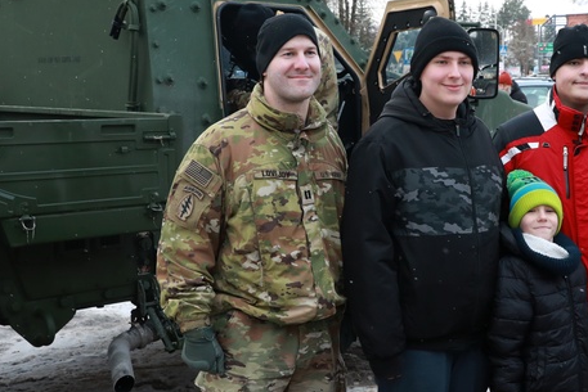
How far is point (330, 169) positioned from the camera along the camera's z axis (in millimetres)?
3038

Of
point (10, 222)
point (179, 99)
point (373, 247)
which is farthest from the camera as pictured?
point (179, 99)

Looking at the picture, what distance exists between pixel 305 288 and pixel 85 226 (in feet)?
3.99

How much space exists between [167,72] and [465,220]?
7.43 feet

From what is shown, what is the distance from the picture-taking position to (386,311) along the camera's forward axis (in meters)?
2.80

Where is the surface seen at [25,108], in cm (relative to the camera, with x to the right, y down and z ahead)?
(-139, -45, 509)

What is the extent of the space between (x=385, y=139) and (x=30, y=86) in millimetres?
3340

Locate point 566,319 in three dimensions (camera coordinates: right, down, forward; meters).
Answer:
(0.87, 0.39, 2.80)

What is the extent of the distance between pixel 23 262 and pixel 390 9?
269cm

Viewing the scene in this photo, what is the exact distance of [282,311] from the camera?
2.86m

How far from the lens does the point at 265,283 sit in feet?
9.45

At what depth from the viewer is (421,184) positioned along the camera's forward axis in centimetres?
285

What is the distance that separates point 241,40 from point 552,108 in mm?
1893

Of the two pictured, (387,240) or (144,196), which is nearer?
(387,240)

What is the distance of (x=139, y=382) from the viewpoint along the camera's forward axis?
5.42 metres

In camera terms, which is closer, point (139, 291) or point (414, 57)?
point (414, 57)

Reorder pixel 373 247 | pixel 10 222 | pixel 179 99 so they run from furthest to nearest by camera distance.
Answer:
pixel 179 99 → pixel 10 222 → pixel 373 247

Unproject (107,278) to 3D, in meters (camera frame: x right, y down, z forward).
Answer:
(-0.81, 0.37, 4.13)

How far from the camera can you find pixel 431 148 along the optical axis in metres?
2.90

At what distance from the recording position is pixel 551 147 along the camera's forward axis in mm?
3110

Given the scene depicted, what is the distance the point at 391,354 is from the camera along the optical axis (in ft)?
9.25

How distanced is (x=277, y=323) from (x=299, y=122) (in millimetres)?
644
